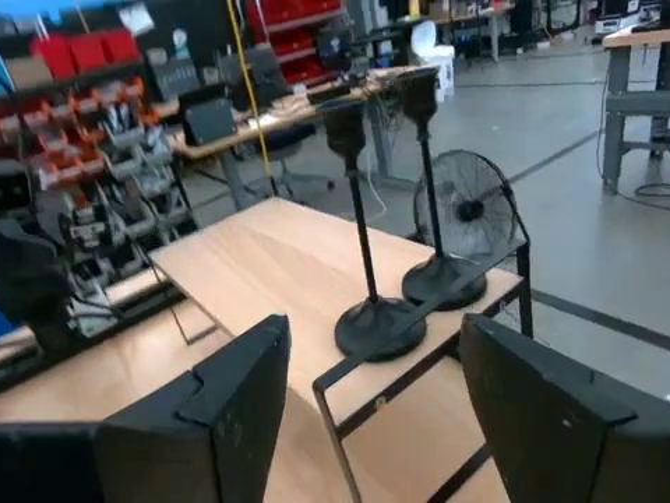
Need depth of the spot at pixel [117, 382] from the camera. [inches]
23.5
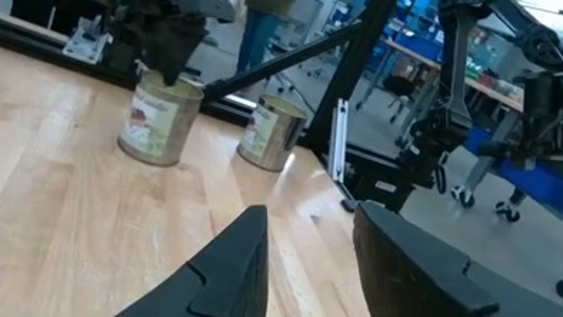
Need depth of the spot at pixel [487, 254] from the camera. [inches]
132.9
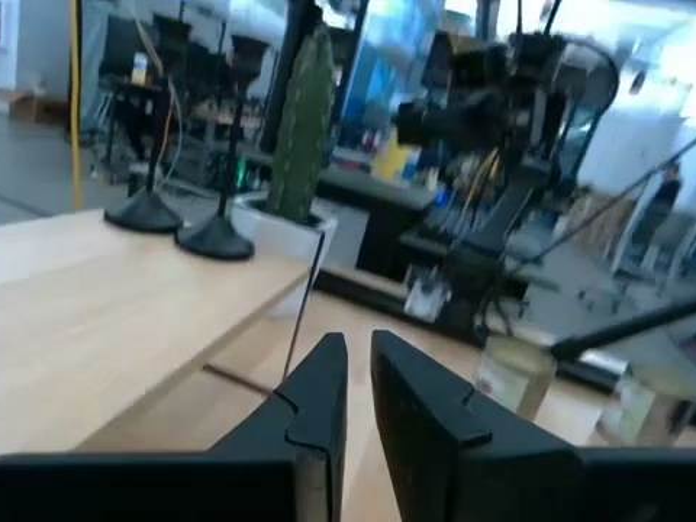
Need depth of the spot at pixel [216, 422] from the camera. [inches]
16.1
